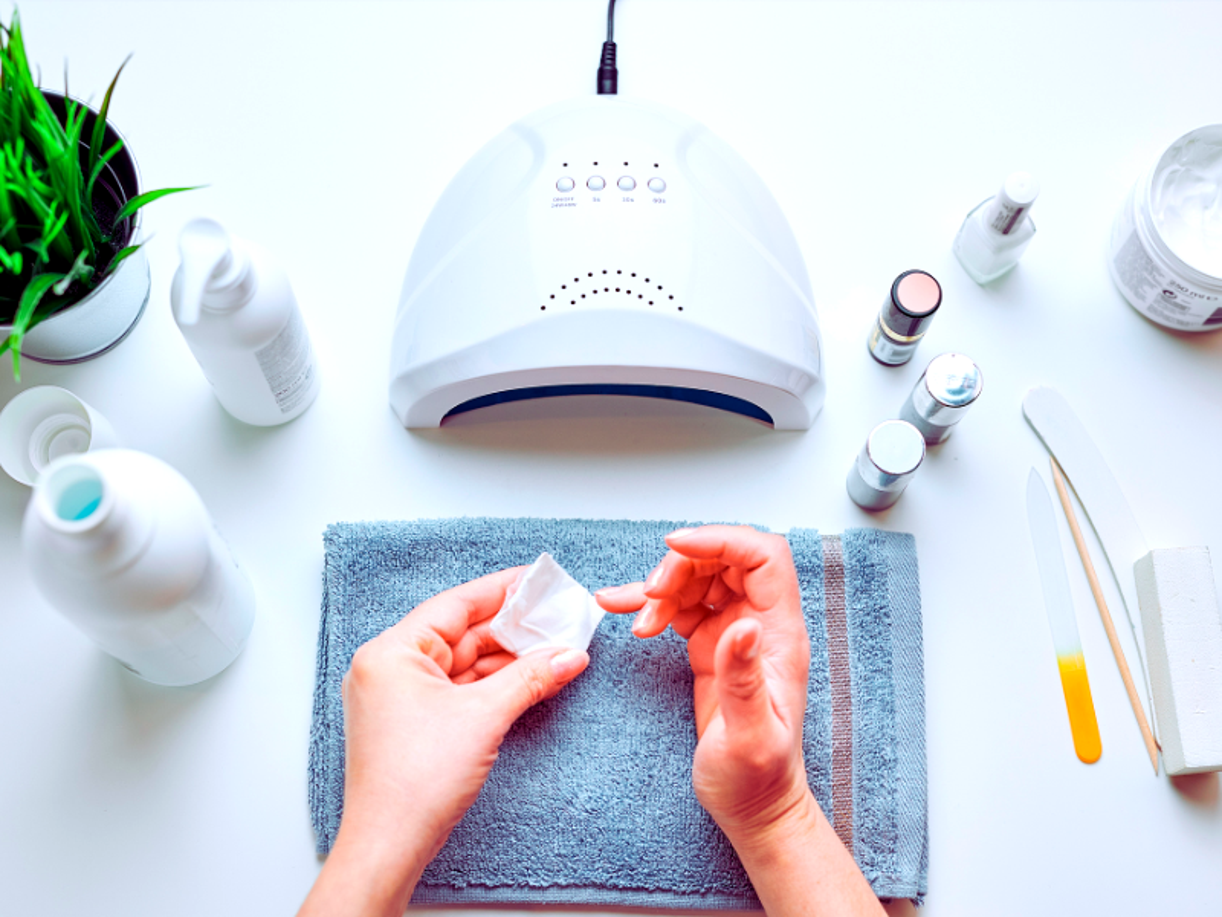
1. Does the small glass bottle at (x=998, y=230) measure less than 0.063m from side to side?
Yes.
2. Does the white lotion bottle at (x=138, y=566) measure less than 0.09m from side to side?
Yes.
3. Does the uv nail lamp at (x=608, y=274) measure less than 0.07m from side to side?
No.
